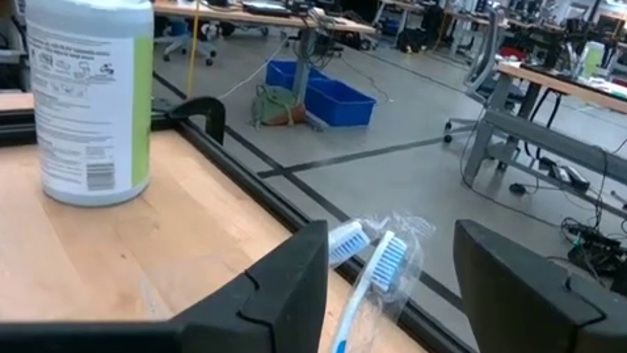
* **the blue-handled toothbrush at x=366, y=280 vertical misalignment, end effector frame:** Down 9 cm.
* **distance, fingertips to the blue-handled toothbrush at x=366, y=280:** 14 cm.
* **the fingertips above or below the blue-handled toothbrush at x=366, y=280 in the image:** Above.
